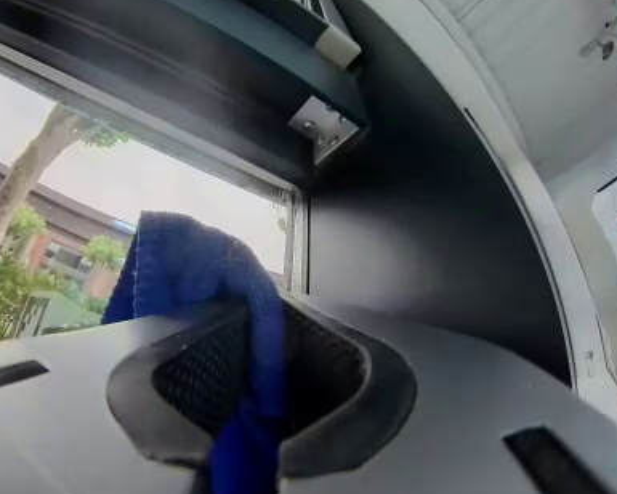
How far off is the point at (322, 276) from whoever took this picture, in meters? 0.144
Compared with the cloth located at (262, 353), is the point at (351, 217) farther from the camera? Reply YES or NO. YES
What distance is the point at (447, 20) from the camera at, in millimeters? 1159
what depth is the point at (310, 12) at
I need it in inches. 4.5
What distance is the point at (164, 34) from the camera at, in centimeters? 9.0
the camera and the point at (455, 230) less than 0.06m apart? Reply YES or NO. NO
